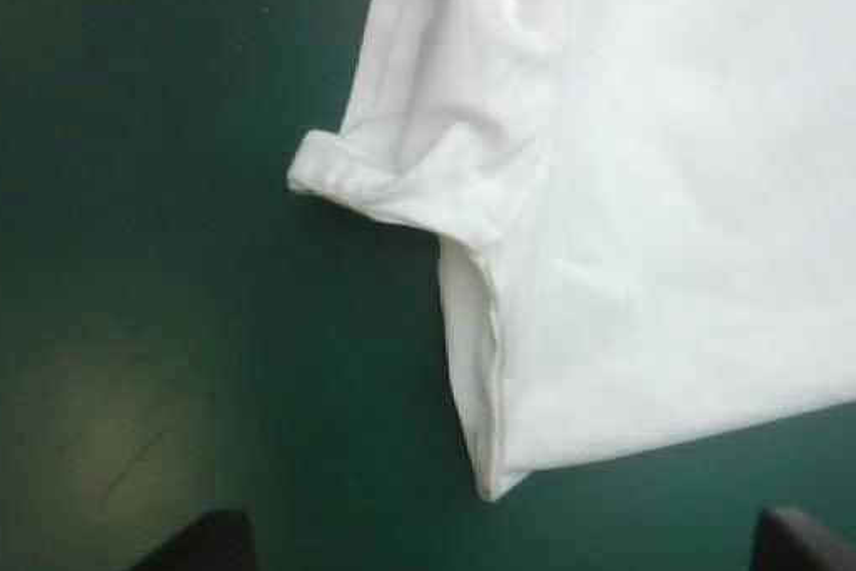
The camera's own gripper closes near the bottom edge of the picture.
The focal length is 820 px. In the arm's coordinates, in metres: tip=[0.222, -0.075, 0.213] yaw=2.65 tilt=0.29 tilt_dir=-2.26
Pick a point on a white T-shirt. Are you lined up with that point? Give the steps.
White T-shirt: at (718, 209)
Going straight down, the gripper lands at: (480, 424)
Offset right in the image ≈ 0.076 m
Offset up in the image ≈ 0.063 m
Image right, in the arm's axes = (cos(yaw), sin(yaw)) = (cos(2.65), sin(2.65)) = (-0.882, 0.472)
Image up, in the arm's axes = (-sin(yaw), cos(yaw)) = (-0.472, -0.882)
Move = offset right · image right + offset up · image up = 0.076 · (-0.882, 0.472) + 0.063 · (-0.472, -0.882) = (-0.097, -0.020) m
New position = tip + move = (0.222, -0.075) + (-0.097, -0.020) = (0.125, -0.095) m
Length of the move = √((-0.097)² + (-0.020)²) = 0.099 m
Lined up (within 0.02 m)? 0.099 ≥ 0.02, so no
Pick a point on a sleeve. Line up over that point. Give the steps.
Sleeve: at (436, 146)
Going straight down, the gripper lands at: (480, 424)
Offset right in the image ≈ -0.011 m
Offset up in the image ≈ 0.084 m
Image right, in the arm's axes = (cos(yaw), sin(yaw)) = (cos(2.65), sin(2.65)) = (-0.882, 0.472)
Image up, in the arm's axes = (-sin(yaw), cos(yaw)) = (-0.472, -0.882)
Move = offset right · image right + offset up · image up = -0.011 · (-0.882, 0.472) + 0.084 · (-0.472, -0.882) = (-0.030, -0.079) m
New position = tip + move = (0.222, -0.075) + (-0.030, -0.079) = (0.192, -0.154) m
Length of the move = √((-0.030)² + (-0.079)²) = 0.085 m
Already lined up (within 0.02 m)? 0.085 ≥ 0.02, so no
